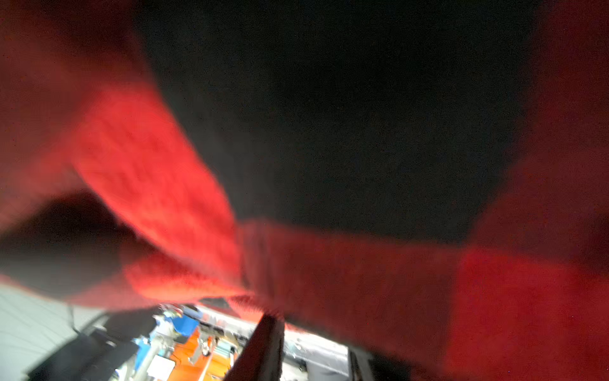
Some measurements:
How far are the surface at column 106, row 336 and the surface at column 261, row 321 from each other, in inches? Leave out the unit.

16.0

How far into the scene is the surface at column 106, row 336, counting from the camera, in inches? Leave out the unit.

12.5

Compute the depth of the surface at column 91, row 350 in camera coordinates. (in inches) Leave out the unit.

11.7

Of the surface at column 254, row 368 and the surface at column 89, row 336, is the latter farther from the camera? Yes or no?

yes

Tell me the distance from the camera to the surface at column 261, row 321. (in inches) Leave out the unit.

3.1

